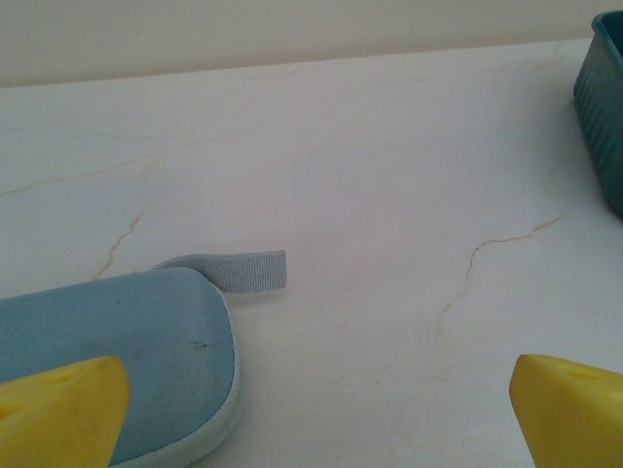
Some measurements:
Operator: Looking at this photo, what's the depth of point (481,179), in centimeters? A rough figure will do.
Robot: Around 27 centimeters
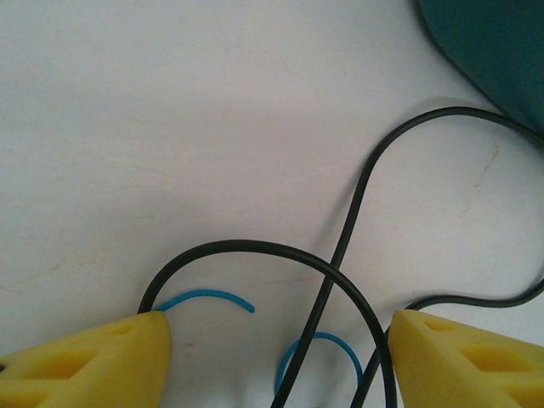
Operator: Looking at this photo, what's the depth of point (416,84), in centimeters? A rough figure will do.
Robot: Around 13 centimeters
